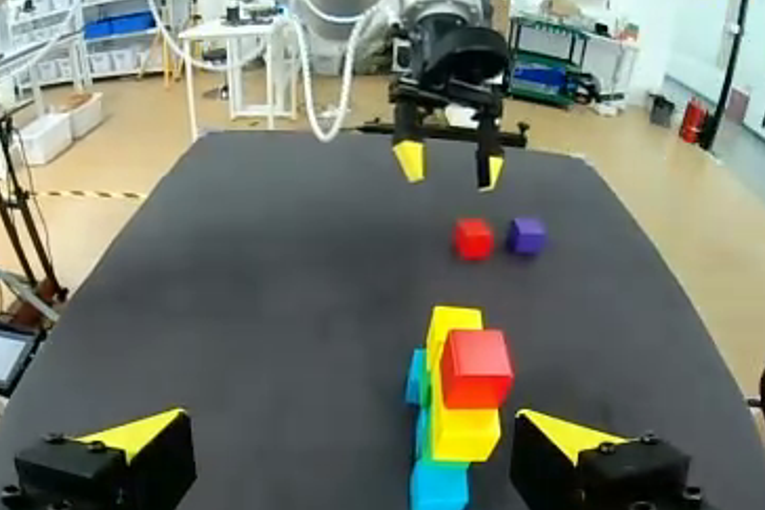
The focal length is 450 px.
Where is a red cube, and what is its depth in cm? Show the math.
Pixel: (473, 362)
Edge pixels: (476, 330), (476, 408)
Span in the image = 408 - 330 = 78 px
Real span ≈ 3.9 cm
Distance from the camera = focal length * real span / span in the image = 450 * 3.9 / 78 = 22.5 cm
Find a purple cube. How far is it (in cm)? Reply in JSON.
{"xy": [526, 229], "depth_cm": 47.2}
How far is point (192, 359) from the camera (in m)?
0.338
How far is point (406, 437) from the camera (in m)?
0.297
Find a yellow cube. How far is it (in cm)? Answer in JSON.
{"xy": [465, 435], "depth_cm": 20.8}
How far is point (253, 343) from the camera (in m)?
0.358
